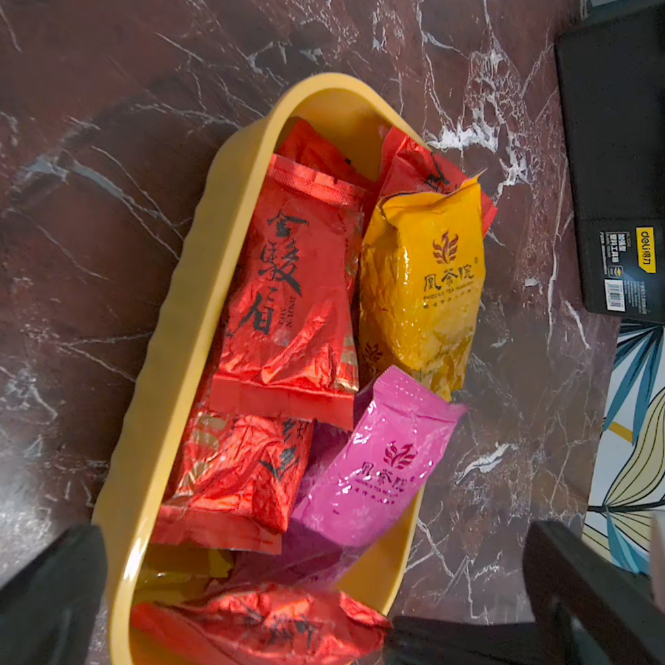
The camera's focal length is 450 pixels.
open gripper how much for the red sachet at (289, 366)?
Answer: 1.7 in
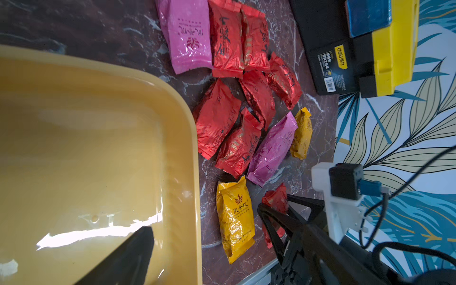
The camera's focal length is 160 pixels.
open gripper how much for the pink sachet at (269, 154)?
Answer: 2.0 in
